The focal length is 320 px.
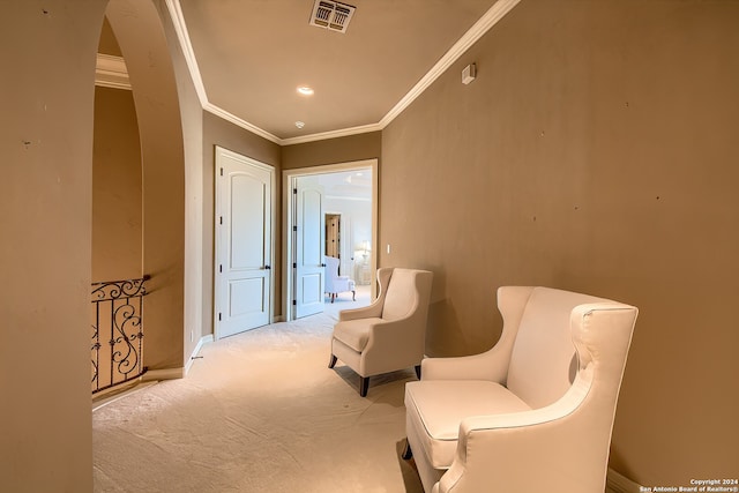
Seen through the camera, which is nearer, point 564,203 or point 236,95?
point 564,203

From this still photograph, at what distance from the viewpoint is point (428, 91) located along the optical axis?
3.08 m

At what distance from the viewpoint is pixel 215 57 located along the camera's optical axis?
2711 millimetres

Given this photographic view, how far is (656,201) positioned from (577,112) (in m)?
0.60

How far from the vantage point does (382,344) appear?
98.8 inches

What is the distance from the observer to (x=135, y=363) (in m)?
2.79

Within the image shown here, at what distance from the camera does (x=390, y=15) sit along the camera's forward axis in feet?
7.18

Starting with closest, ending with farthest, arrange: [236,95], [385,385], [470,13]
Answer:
[470,13] → [385,385] → [236,95]

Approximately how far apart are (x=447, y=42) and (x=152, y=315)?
3285 mm

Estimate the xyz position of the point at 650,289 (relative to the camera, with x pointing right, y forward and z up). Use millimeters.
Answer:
(1167, 1330, -177)

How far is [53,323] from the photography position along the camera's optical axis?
39.1 inches

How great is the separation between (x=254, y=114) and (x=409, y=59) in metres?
2.11

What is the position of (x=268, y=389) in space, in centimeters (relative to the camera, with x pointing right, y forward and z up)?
(-81, 256, -114)

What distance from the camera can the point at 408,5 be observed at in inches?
82.7

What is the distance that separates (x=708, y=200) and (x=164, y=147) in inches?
130

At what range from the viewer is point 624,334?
1.06m

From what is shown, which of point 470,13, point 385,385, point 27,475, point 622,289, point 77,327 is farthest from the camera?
point 385,385

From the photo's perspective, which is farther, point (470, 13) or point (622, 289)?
point (470, 13)

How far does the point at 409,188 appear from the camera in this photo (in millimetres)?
3490

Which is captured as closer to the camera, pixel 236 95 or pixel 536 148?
pixel 536 148

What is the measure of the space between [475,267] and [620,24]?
1562mm

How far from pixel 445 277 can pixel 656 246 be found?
1651mm

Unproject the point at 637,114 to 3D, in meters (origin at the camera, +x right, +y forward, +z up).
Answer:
(1.15, 1.37, 0.56)
